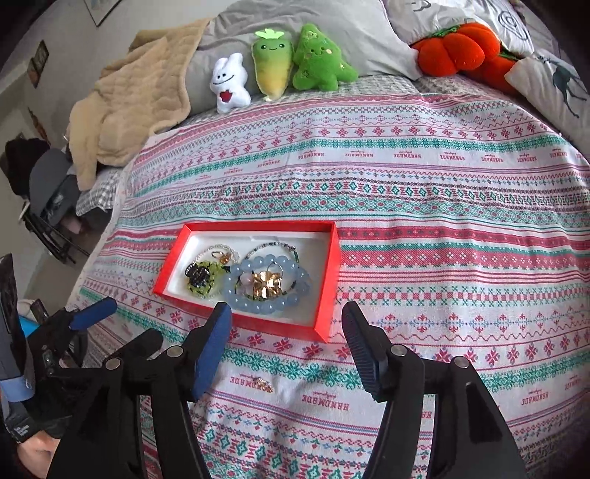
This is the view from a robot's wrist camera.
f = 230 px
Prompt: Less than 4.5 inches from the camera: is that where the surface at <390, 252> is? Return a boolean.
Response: False

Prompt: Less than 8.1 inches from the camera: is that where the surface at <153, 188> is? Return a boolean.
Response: False

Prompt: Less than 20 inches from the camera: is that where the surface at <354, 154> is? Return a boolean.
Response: True

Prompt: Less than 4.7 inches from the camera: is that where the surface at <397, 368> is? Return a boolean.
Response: True

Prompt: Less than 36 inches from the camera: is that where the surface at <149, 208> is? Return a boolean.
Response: True

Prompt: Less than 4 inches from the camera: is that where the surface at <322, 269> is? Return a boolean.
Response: False

